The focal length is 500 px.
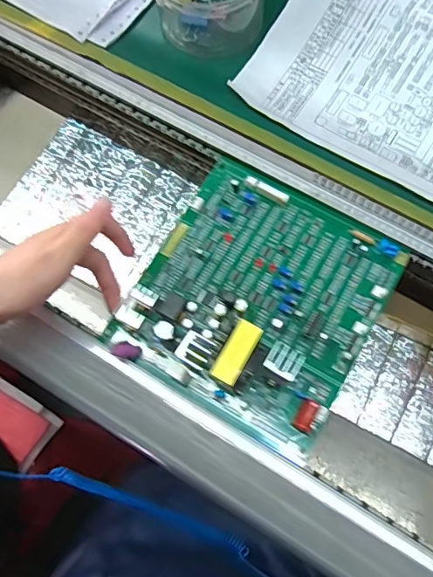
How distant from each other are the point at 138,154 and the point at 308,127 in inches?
8.19

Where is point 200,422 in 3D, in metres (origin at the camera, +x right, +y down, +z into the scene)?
(-0.011, 0.094, 0.353)

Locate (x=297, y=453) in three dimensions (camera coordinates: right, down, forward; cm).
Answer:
(5.8, 11.6, 35.3)

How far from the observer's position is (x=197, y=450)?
352 mm

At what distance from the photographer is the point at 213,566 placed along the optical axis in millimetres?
428

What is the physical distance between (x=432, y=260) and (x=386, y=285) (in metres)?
0.045

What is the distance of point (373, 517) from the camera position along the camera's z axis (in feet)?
1.094

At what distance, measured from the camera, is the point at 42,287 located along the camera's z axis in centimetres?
32.3

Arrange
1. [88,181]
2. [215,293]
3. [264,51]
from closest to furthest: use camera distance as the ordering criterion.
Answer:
1. [215,293]
2. [264,51]
3. [88,181]

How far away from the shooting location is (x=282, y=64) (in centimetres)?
43.3

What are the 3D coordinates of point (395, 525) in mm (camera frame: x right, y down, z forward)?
(122, 161, 337)

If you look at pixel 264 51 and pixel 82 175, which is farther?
pixel 82 175

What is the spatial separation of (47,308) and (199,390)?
0.135m

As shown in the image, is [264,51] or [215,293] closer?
[215,293]

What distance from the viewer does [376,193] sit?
39.1cm

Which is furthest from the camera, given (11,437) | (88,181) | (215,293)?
(11,437)

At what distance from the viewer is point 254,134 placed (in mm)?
416

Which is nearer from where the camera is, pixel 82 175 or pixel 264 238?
pixel 264 238

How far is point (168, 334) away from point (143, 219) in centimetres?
20.0

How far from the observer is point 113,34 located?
45.8 cm

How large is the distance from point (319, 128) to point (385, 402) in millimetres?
252

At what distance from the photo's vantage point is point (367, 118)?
414 millimetres

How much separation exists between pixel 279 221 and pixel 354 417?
0.635 ft
